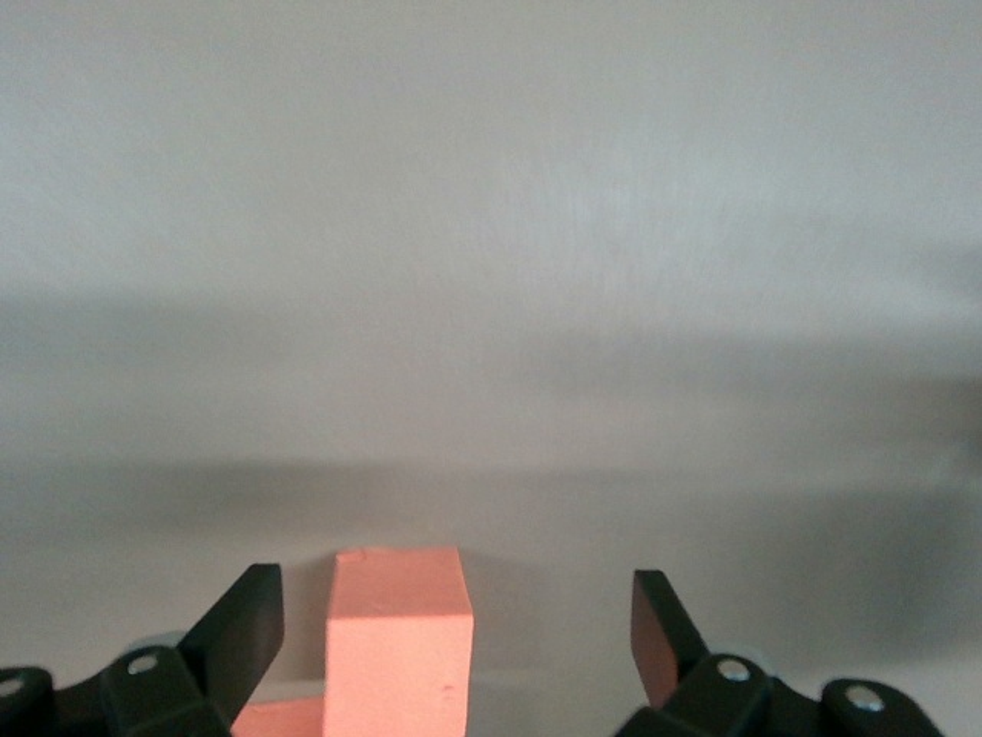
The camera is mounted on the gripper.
[request] Tool tip moves 10cm along its heading. Still short of the orange block at pixel (401, 614) afterwards? True or false?
[reply] false
[request] Identify whether the orange block at pixel (401, 614) is left or right of the gripper in the image.
[reply] left
[request] Gripper frame: the orange block at pixel (401, 614)'s up/down offset from the tool axis, in centimeters?
[reply] 4cm down
